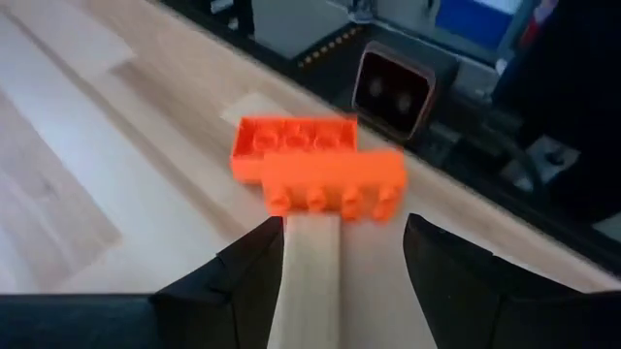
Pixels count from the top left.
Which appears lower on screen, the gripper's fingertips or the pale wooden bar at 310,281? The pale wooden bar at 310,281
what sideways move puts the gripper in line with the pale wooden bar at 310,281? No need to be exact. Left 1 cm
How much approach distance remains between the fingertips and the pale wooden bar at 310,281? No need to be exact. Roughly 2 cm
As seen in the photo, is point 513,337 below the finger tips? Yes
